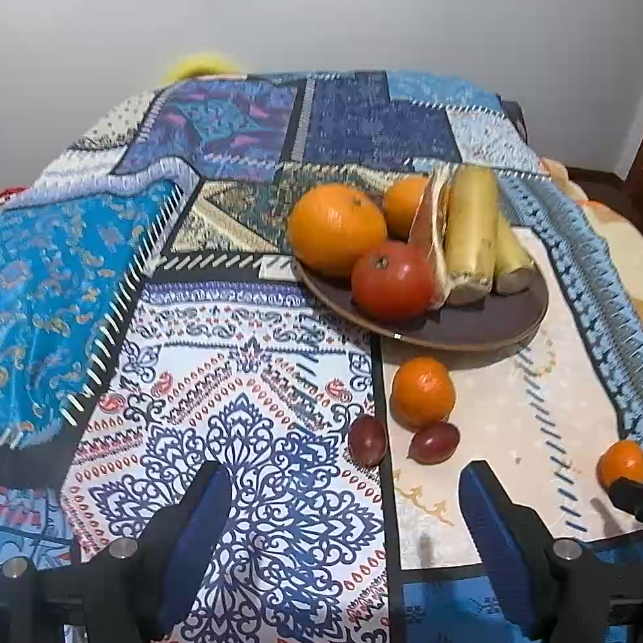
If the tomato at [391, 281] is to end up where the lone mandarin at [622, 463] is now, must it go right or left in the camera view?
Right
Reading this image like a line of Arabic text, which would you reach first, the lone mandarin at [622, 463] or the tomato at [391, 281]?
The lone mandarin
